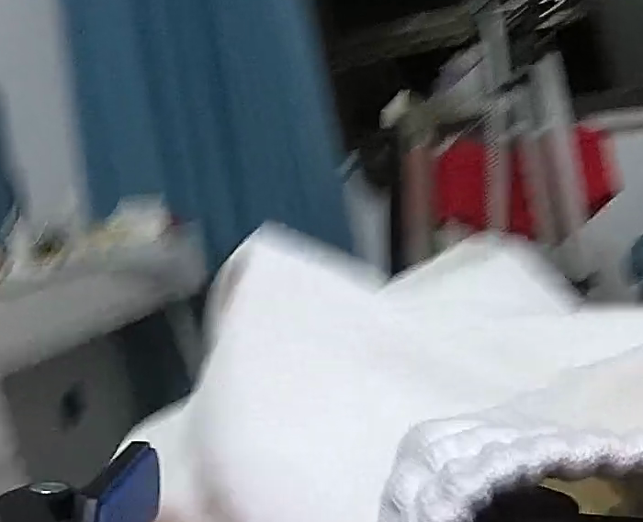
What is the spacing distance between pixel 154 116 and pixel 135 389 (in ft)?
3.06

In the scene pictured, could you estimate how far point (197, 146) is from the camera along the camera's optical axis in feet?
7.09

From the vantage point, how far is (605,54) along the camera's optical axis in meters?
1.78

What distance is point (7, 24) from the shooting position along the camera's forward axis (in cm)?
217.6

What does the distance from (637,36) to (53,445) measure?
209.2 centimetres

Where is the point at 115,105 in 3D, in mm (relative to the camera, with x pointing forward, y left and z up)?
(2303, 724, 557)

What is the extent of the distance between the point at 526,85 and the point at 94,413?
163.0cm

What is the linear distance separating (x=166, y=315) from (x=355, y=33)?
3.643 feet

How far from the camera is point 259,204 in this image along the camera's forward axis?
201.9cm

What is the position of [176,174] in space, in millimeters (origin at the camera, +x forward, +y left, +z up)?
(2214, 476, 288)

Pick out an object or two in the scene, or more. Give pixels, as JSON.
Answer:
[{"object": "ribbed hem", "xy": [554, 462]}]

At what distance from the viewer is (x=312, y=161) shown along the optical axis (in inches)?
76.38

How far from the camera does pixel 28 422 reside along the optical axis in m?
1.82

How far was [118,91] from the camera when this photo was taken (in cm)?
229.1

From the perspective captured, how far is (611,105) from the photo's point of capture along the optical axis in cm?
171.0
